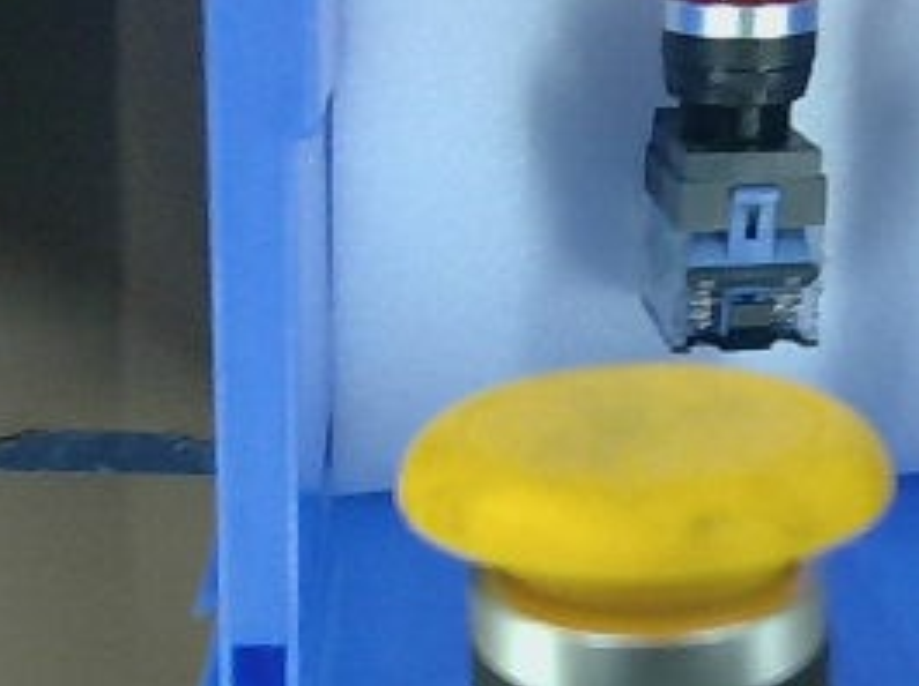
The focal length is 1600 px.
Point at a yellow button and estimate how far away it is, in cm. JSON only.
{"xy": [653, 486], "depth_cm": 13.5}
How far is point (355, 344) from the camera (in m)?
0.35
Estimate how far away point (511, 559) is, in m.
0.14
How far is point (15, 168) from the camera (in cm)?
34.5
